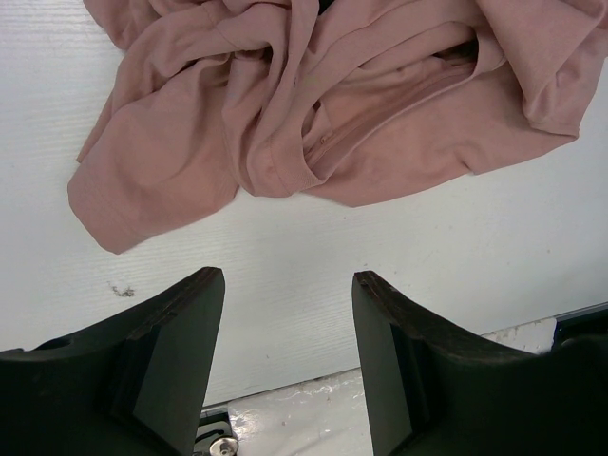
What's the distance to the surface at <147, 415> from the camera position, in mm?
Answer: 78 millimetres.
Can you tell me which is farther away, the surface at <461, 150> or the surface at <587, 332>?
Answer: The surface at <587, 332>.
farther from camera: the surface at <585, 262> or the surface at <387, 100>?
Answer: The surface at <585, 262>.
